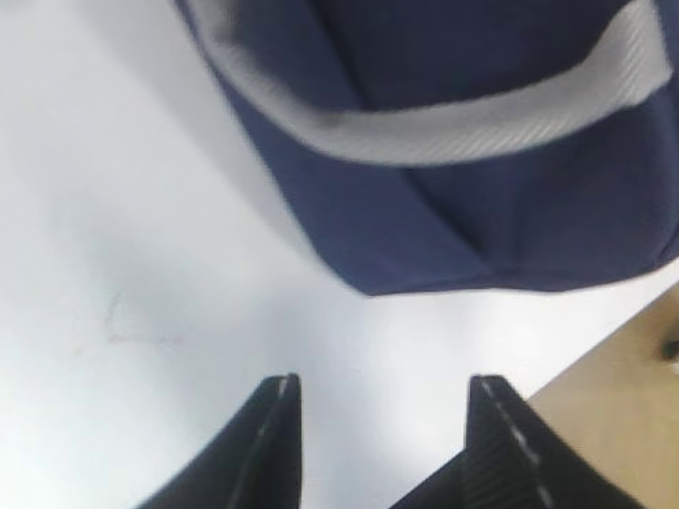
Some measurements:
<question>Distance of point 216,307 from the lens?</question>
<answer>About 32.9 centimetres.</answer>
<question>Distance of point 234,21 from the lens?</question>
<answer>About 22.9 centimetres.</answer>
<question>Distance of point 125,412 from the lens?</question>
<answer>About 31.4 centimetres.</answer>
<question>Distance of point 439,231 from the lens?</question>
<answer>About 24.0 centimetres.</answer>
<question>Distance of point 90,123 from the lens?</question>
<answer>About 31.2 centimetres.</answer>
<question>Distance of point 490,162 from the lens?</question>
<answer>About 20.1 centimetres.</answer>
